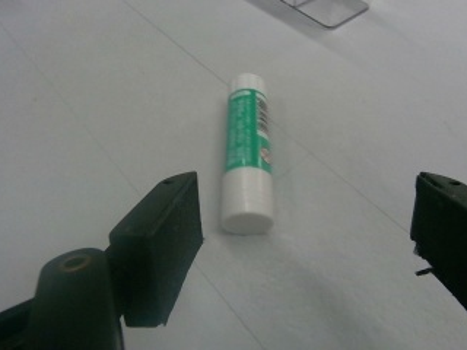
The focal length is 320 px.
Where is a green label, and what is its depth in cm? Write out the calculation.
Location: (247, 120)
Endpoints: (228, 130), (267, 130)
Size in pixels = 267 - 228 = 39 px
Physical size ≈ 2.2 cm
Distance = focal length * physical size / size in pixels = 320 * 2.2 / 39 = 18.1 cm
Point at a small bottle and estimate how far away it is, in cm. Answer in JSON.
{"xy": [247, 200], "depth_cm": 14.8}
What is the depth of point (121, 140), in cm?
19.5
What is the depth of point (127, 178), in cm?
18.1
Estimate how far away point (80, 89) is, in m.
0.217
